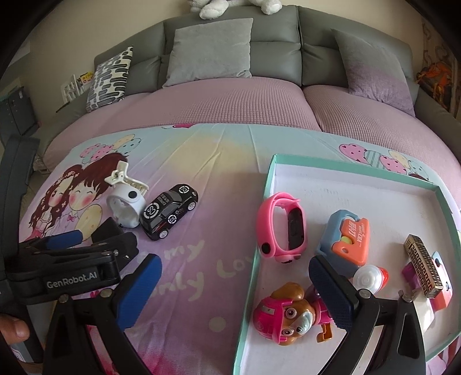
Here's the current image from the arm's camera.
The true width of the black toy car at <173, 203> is 0.03 m.
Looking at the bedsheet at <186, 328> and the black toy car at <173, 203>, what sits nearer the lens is the bedsheet.
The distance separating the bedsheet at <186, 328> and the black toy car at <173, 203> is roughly 0.12 m.
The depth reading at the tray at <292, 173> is 0.20 m.
